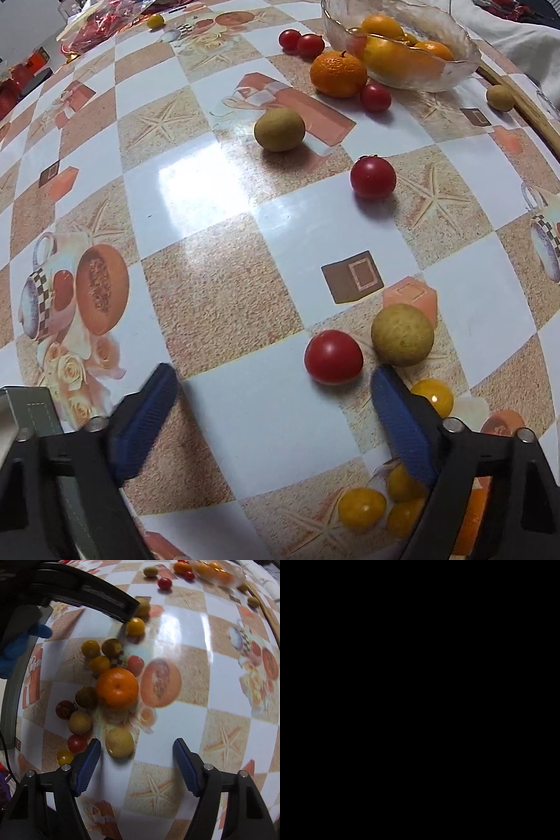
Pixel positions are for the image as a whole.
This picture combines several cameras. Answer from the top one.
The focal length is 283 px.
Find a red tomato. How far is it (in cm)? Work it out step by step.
Position in the image: (333, 355)
Endpoints: (307, 371), (359, 345)
Span in the image = sqrt((359 - 307)^2 + (371 - 345)^2) = 58 px
True span ≈ 2.3 cm
Depth = focal length * true span / span in the image = 283 * 2.3 / 58 = 11.2 cm
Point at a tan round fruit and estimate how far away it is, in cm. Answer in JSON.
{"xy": [402, 334], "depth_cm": 10.1}
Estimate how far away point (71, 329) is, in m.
0.136
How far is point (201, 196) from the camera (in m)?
0.145
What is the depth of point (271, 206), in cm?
14.0
